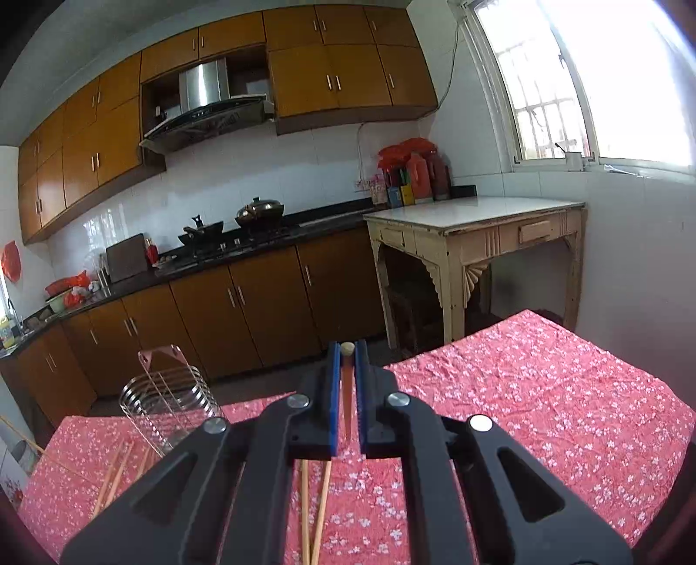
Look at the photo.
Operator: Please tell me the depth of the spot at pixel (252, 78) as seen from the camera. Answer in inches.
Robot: 58.5 in
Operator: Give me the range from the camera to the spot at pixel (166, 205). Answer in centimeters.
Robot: 159.8 cm
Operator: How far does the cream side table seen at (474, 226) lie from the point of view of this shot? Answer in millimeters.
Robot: 660 mm
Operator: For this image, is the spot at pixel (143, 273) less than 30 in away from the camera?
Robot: no
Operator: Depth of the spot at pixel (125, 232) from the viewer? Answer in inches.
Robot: 60.9 in
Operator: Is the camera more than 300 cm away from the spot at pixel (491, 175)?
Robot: no
